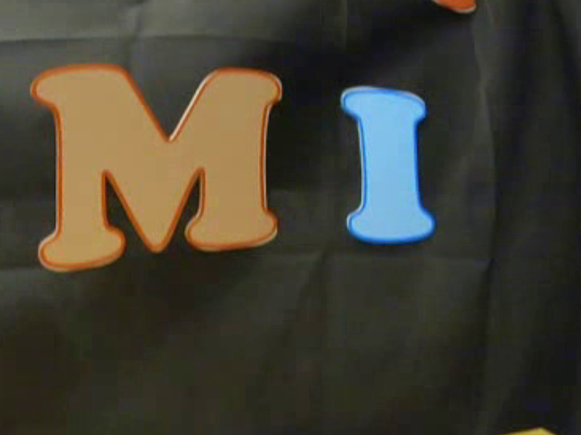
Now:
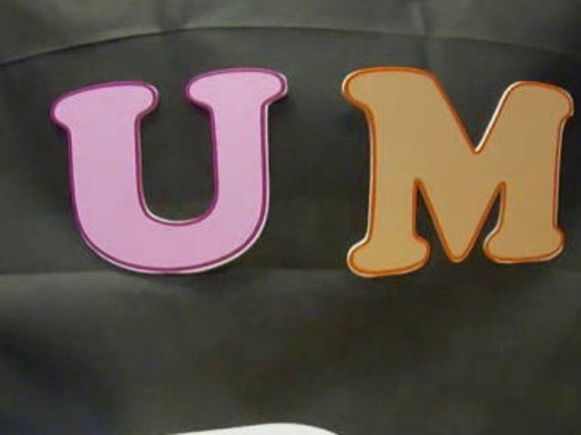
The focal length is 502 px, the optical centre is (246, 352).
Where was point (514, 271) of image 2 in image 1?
[231, 257]
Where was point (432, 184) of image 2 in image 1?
[122, 175]
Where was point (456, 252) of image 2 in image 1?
[154, 241]
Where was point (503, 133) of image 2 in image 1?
[199, 121]
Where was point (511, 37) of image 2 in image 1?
[224, 30]
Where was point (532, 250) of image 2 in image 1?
[241, 235]
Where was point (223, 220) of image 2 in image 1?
out of view
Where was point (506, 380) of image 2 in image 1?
[228, 369]
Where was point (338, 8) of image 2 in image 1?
[53, 18]
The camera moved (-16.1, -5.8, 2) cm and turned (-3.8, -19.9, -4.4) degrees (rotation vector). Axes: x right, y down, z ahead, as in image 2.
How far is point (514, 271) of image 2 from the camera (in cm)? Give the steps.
Same point in image 1: (231, 257)
Lens distortion: too large to triangulate
Depth ≈ 60.7 cm
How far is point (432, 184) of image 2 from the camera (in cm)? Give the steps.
Same point in image 1: (122, 175)
Lens distortion: too large to triangulate
Depth ≈ 56.7 cm
